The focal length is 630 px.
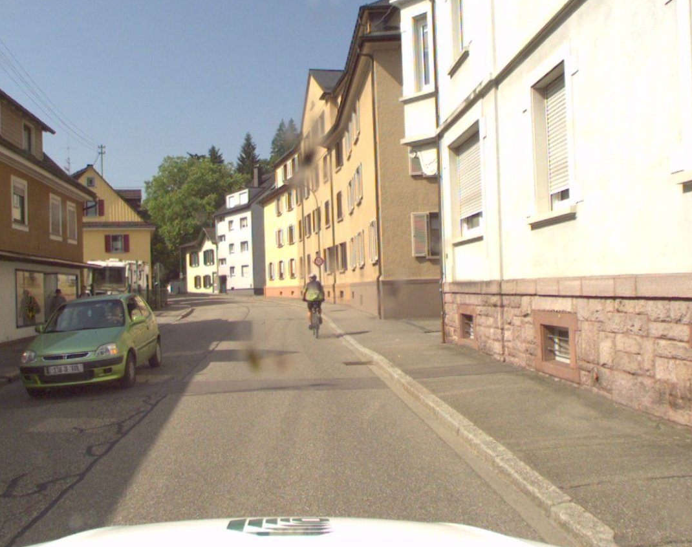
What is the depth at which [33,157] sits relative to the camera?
68.8 ft

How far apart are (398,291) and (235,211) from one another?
55414 millimetres

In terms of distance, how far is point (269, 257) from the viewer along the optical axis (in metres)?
60.2

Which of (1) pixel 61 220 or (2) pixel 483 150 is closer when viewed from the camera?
(2) pixel 483 150

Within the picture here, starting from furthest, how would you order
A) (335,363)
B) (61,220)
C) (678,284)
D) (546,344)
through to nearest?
(61,220), (335,363), (546,344), (678,284)

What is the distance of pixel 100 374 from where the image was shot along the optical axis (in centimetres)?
891

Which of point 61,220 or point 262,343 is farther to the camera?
point 61,220

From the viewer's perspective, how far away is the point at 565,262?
26.2 feet

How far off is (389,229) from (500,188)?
1230 centimetres

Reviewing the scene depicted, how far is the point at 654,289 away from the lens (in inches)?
238

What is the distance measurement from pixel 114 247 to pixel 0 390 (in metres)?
37.4

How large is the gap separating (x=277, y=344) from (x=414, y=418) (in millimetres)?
8753

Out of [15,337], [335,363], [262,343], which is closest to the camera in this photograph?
[335,363]

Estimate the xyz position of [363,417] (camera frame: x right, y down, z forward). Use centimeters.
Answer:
(13, 158, 705)

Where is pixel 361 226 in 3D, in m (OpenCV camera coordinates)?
(0.48, -2.08, 28.41)

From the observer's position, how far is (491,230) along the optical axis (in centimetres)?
1057

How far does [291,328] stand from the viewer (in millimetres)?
21135

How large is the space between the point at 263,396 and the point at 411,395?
195 cm

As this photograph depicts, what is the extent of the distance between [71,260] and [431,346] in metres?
15.6

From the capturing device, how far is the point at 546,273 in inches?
337

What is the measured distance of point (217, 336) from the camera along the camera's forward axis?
18.0m

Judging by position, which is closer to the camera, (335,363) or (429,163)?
(335,363)

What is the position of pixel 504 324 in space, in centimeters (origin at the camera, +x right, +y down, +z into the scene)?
(237, 79, 1012)
